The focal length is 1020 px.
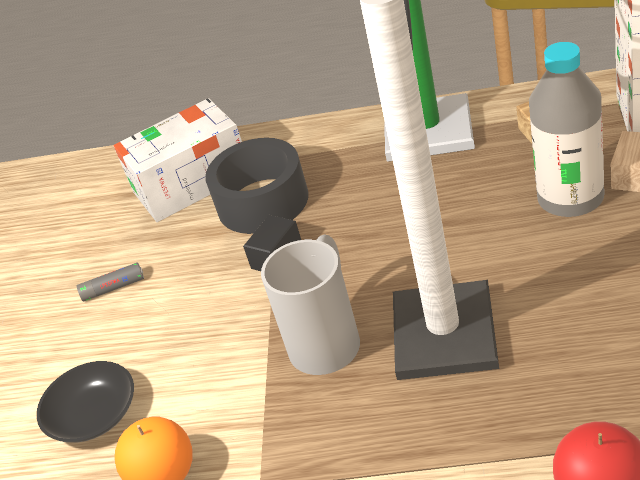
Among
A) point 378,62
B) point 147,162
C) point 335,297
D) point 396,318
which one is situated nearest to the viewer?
point 378,62

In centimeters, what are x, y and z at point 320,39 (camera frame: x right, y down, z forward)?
(0.1, -55.4, 281.0)

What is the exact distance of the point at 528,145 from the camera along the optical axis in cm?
105.9

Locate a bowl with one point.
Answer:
(85, 402)

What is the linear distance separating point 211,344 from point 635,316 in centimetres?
37.8

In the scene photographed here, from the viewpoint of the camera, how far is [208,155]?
3.560 ft

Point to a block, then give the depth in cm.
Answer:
[270, 239], 98.2 cm

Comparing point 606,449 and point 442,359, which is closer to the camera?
point 606,449

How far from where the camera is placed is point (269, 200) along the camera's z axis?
40.16 inches

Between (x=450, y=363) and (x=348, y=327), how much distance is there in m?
0.09

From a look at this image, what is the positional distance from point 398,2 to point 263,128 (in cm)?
53.5

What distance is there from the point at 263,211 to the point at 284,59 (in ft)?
5.92

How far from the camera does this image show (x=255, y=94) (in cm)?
267.2

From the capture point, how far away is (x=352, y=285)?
0.96 m

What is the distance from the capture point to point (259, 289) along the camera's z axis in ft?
3.23

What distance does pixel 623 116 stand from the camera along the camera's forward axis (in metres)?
1.05

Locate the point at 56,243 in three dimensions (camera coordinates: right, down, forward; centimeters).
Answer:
(-28.7, 0.4, 110.7)

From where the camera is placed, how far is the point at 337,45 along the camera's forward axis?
2.77 metres

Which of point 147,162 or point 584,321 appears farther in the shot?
point 147,162
